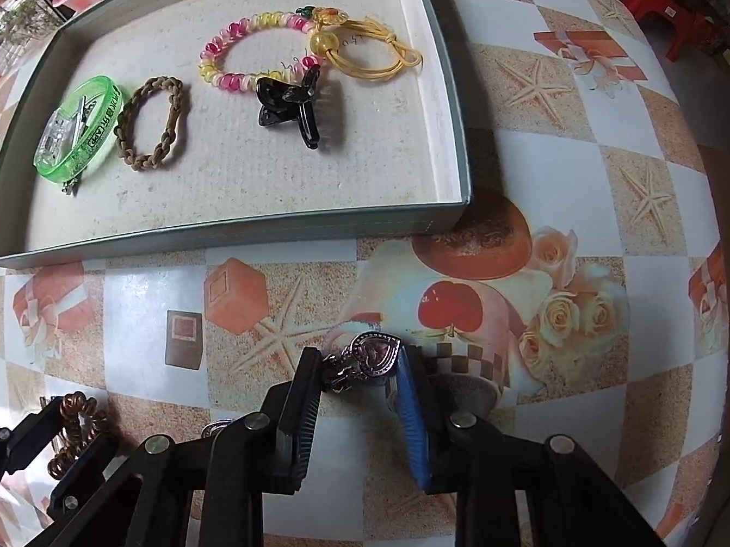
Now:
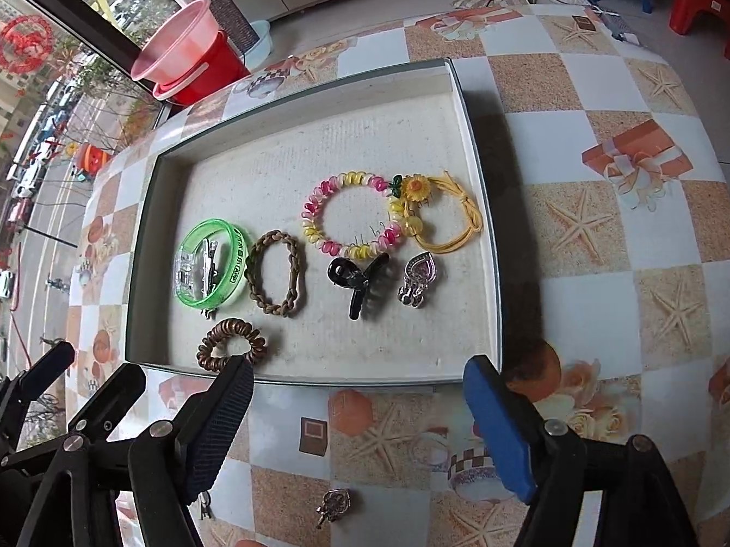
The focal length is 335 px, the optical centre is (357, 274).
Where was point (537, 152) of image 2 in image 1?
[485, 21]
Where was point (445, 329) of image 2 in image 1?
[373, 171]
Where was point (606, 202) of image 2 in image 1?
[562, 76]
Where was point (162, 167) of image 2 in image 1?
[58, 42]
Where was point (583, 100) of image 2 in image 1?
out of view
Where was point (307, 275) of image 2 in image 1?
[191, 116]
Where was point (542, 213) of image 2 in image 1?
[492, 69]
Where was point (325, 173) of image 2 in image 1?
[237, 19]
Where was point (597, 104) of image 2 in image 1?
[549, 4]
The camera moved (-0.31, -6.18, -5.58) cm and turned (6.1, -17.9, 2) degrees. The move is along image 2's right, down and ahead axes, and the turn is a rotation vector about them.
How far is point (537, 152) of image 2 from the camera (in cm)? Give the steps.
In image 1: (485, 21)
Lens distortion: too large to triangulate
Estimated depth ≈ 19.2 cm
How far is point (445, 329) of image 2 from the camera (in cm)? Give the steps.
In image 1: (373, 171)
Lens distortion: small
Corrected for the turn = (373, 171) rotated by (-6.1, 17.9, -2) degrees = (478, 202)
Shift in y = 202 - 329 = -127 px
Pixels from centre = 202 - 274 = -72 px
Depth = (focal length · move down - pixels from centre · move ahead) / shift = (335 · (-6.18) - (-72) · (-5.58)) / (-127) = (-2070.3 - 401.76) / (-127) = -2472.06 / (-127) = 19.5 cm
